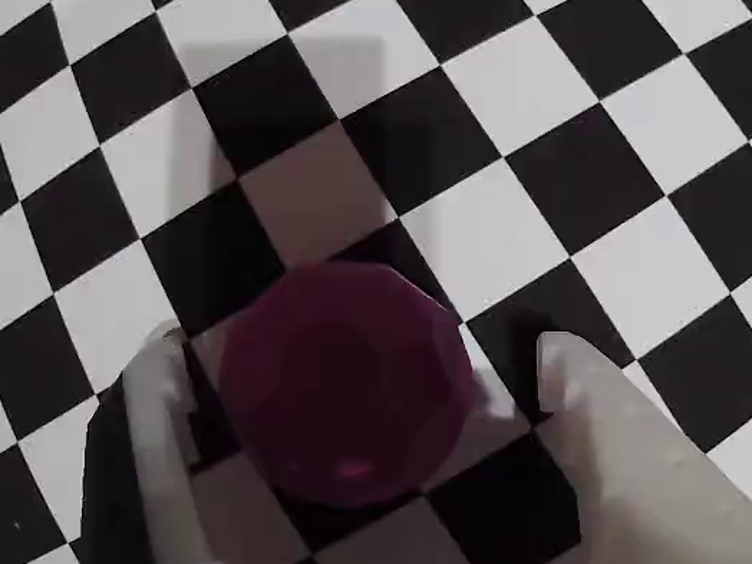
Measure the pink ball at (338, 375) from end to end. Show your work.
Actual size ≈ 3.2 cm
Endpoints: (260, 297), (432, 470)
Size in the image = √((432 − 260)² + (470 − 297)²) = 244 px
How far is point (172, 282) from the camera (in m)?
0.124
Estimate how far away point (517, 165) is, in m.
0.132
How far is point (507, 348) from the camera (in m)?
0.123
